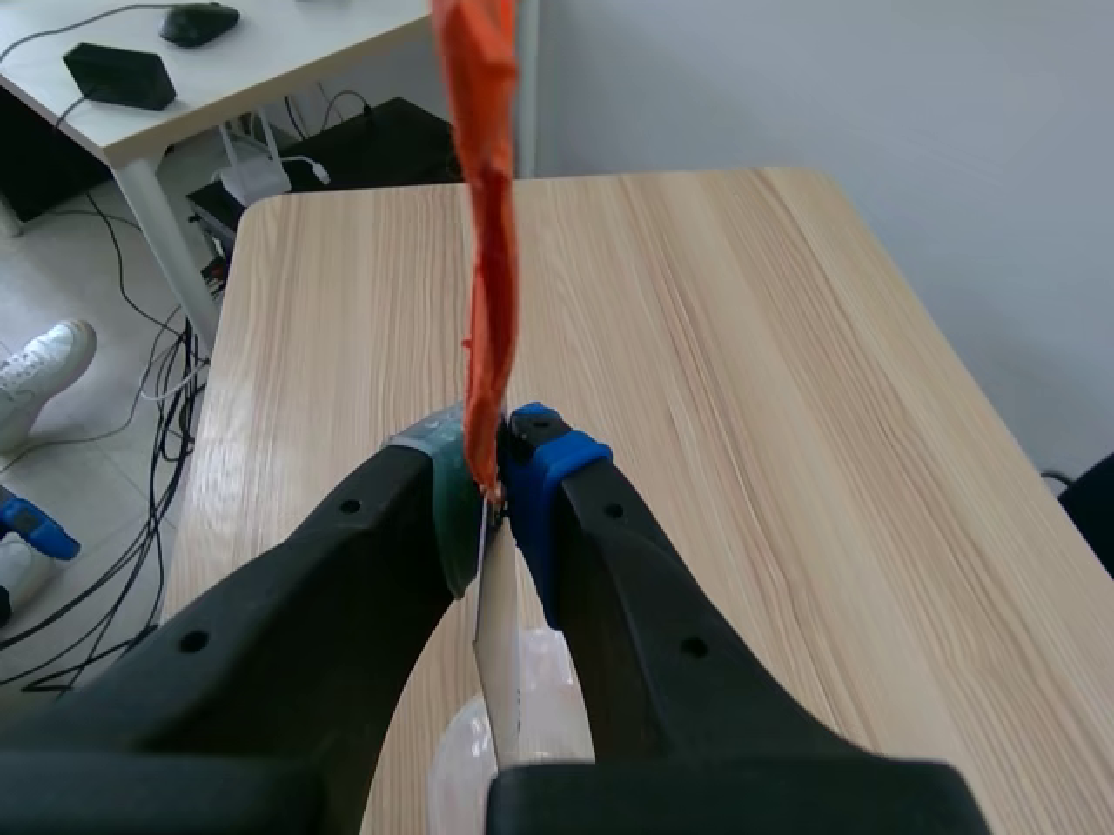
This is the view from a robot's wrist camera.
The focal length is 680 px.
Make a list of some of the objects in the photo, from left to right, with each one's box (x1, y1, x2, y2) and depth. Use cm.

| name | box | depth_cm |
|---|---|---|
| white shoe | [0, 320, 97, 454] | 129.8 |
| small black box | [63, 43, 176, 111] | 72.5 |
| white power adapter | [219, 157, 292, 207] | 107.6 |

